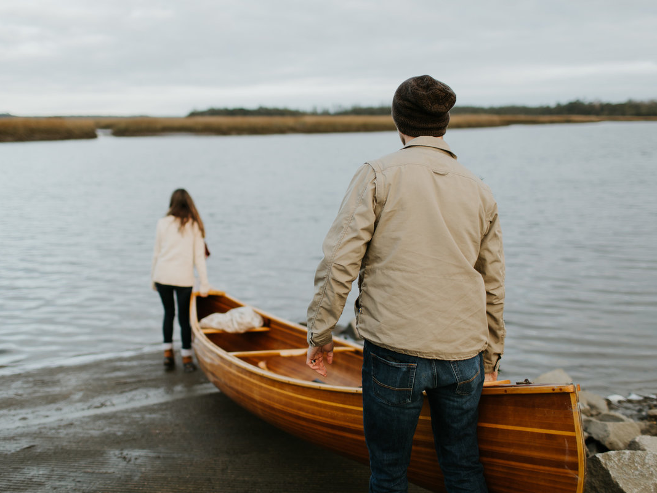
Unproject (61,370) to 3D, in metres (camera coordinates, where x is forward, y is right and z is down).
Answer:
(5.98, -2.90, 1.34)

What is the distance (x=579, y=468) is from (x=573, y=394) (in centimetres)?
33

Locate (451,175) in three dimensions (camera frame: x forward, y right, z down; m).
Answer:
(2.25, 0.50, -0.29)

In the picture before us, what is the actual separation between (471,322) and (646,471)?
1756mm

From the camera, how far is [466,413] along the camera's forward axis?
2.39 m

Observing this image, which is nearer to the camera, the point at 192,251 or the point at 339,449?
the point at 339,449

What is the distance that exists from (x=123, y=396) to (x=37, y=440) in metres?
0.97

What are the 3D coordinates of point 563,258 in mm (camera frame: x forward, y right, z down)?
(11304, 4784, 244)

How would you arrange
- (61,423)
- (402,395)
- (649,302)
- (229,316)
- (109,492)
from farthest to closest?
1. (649,302)
2. (229,316)
3. (61,423)
4. (109,492)
5. (402,395)

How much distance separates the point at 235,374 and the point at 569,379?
3.27 meters

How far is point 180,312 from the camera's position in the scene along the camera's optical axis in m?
5.86

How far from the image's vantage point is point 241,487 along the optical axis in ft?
12.1

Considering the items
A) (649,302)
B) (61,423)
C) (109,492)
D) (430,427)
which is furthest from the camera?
(649,302)

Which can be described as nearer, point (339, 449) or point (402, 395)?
point (402, 395)

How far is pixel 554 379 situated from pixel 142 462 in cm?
373

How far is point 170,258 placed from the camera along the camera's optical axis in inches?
220

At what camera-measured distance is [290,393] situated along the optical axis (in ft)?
12.3

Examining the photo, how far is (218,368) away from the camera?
15.4 ft

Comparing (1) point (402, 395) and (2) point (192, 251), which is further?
(2) point (192, 251)

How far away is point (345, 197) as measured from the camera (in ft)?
7.26

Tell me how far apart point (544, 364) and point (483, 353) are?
4.49m

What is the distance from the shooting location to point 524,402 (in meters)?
2.43

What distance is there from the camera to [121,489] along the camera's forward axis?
12.0ft
